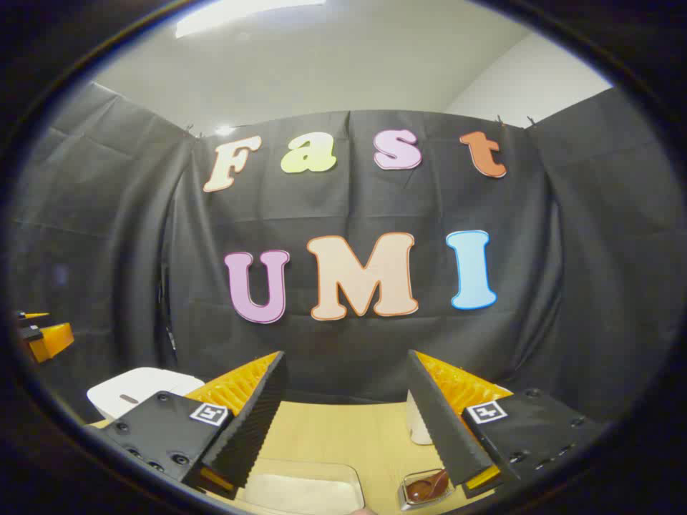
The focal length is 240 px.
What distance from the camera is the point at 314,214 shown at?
853 millimetres

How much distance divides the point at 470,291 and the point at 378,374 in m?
0.491

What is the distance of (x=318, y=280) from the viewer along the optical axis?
2.671 ft

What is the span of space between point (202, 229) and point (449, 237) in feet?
3.371

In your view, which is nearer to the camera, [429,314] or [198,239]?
[429,314]

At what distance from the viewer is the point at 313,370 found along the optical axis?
0.783 metres

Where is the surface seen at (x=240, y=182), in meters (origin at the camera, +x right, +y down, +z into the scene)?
(-0.464, -0.384, 0.920)

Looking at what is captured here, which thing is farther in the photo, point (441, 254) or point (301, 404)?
point (441, 254)

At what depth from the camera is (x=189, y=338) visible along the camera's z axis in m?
0.762

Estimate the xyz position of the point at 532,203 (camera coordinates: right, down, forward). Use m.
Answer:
(0.842, -0.284, 0.752)

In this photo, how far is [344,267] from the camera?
0.808 m

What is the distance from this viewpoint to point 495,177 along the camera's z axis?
2.624ft

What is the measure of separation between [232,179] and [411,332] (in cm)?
105.9

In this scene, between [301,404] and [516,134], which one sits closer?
[301,404]

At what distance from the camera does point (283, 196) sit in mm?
879

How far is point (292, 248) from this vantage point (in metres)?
0.845

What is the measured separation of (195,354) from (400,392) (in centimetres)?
86.7
